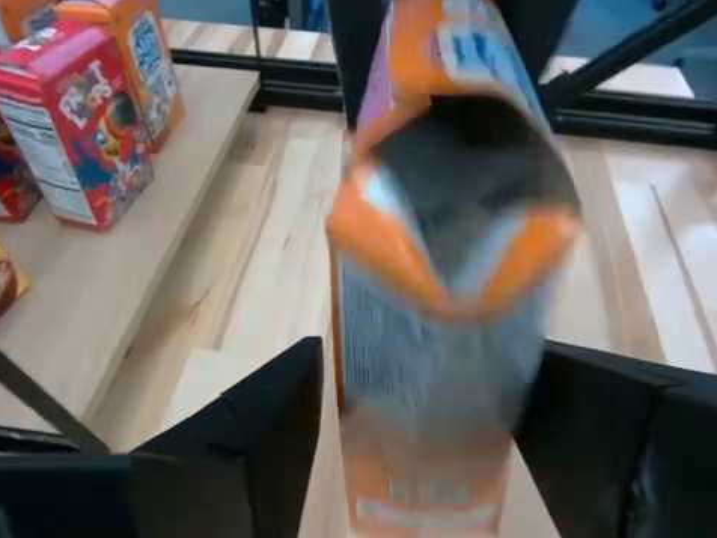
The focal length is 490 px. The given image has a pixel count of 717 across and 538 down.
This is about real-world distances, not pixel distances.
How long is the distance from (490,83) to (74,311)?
33.6 centimetres

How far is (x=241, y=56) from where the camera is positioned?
59.0cm

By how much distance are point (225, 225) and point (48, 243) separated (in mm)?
141

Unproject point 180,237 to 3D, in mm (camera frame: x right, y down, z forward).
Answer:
(-139, -25, 381)

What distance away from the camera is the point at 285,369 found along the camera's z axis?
8.5 cm

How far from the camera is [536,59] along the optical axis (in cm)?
10.9

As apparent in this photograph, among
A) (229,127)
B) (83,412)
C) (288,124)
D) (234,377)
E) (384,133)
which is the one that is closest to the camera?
(384,133)

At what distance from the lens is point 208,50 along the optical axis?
24.50 inches

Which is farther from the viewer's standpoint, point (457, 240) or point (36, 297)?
point (36, 297)

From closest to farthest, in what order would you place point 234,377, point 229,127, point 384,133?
point 384,133
point 234,377
point 229,127

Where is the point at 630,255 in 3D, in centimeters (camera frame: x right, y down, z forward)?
(25.5, -1.3, 45.5)

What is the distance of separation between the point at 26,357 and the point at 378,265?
319mm

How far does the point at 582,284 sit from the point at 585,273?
14 mm

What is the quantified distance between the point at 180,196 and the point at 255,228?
7.4 cm

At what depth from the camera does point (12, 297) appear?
0.323 m

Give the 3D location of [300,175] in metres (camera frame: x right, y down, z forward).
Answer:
(-0.059, -0.095, 0.498)

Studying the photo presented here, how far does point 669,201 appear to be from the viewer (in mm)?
503

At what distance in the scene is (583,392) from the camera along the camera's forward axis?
2.84 inches

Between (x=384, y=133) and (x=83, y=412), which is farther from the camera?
(x=83, y=412)

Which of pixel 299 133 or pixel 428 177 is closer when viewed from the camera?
pixel 428 177

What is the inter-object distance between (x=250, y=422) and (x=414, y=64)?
0.054 metres

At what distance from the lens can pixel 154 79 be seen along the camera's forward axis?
0.400 metres

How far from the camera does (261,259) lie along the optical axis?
1.390ft
